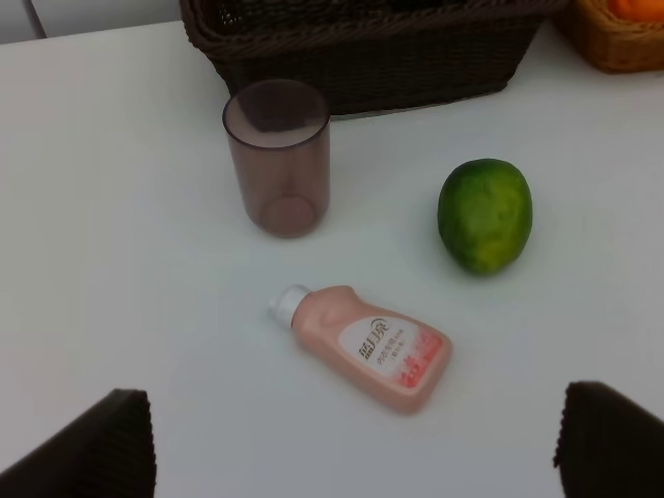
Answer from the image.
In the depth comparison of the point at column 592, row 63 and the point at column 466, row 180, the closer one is the point at column 466, row 180.
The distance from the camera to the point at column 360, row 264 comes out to 0.454 m.
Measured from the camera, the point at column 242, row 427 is 0.382 m away.
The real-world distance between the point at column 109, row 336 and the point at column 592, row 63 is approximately 0.471 m.
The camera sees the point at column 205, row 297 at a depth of 0.437 m.
